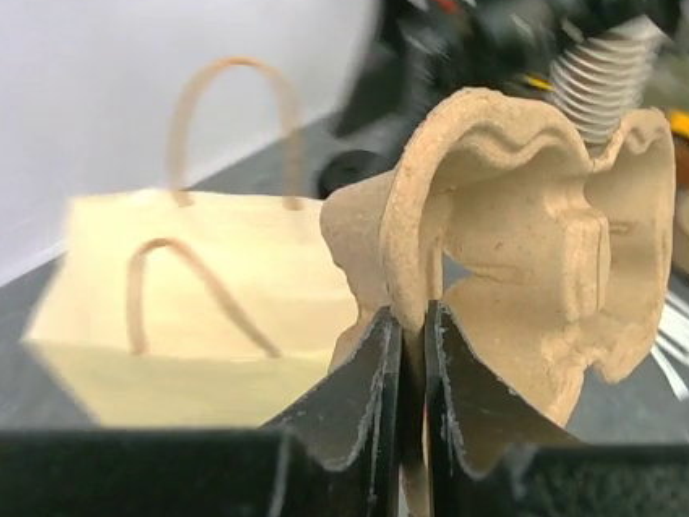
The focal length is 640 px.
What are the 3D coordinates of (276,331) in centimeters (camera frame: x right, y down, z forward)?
(-3.7, 4.0, 36.3)

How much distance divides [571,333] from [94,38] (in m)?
0.57

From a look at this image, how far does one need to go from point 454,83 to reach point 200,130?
544 millimetres

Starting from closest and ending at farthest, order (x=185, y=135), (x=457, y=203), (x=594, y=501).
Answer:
(x=594, y=501) < (x=457, y=203) < (x=185, y=135)

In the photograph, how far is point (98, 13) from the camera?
0.61 meters

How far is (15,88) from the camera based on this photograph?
0.61 m

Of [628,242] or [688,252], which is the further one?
[688,252]

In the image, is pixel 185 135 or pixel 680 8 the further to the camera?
pixel 185 135

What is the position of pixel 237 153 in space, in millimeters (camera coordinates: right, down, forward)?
(-133, -134, 821)

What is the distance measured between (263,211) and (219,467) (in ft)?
1.27

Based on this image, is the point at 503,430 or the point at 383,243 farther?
the point at 383,243

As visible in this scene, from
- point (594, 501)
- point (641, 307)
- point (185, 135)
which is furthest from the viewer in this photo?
point (185, 135)

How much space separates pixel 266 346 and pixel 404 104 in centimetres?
16.5

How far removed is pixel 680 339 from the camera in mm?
619

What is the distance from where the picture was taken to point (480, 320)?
0.21m

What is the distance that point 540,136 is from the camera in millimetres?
167

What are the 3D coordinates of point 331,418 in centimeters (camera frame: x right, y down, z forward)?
(-0.1, 2.0, 8.3)

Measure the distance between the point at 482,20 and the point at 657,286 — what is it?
14.7cm

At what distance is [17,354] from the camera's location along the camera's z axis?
2.259ft

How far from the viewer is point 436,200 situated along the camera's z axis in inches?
7.81

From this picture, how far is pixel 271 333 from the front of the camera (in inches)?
14.28

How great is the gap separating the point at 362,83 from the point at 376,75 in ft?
0.03

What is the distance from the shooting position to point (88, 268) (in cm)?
40.2
